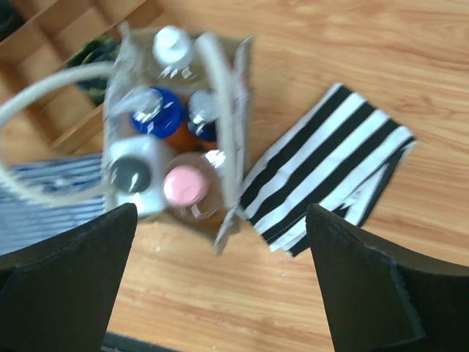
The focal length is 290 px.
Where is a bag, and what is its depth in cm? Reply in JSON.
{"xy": [235, 60], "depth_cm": 29.0}
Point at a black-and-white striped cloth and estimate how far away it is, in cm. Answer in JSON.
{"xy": [335, 160], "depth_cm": 40.2}
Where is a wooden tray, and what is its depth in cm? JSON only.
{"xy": [66, 119], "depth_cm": 44.8}
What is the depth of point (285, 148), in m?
0.410
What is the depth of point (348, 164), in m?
0.399
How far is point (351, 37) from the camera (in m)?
0.425
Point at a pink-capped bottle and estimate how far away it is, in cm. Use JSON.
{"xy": [191, 183], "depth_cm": 22.2}
